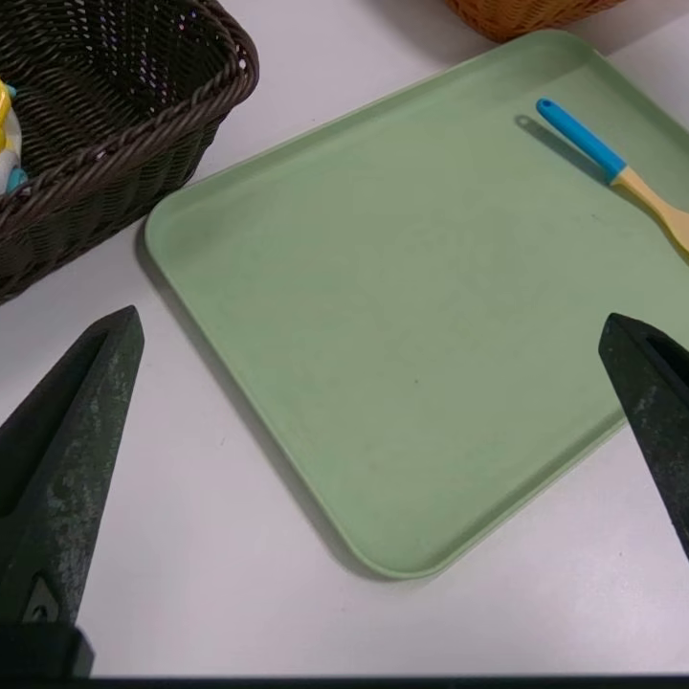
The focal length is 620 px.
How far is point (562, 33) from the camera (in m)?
0.50
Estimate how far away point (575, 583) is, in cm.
31.5
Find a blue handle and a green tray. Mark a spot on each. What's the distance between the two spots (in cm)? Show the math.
Blue handle: pixel (554, 113), depth ≈ 43.3 cm
Green tray: pixel (405, 261), depth ≈ 39.2 cm
Gap across the image ≈ 15.7 cm
Depth gap = 43.3 - 39.2 = 4.1 cm
Total distance = √(gap across the image² + depth gap²) = √(15.7² + 4.1²) = 16.2 cm
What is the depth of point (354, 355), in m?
0.36
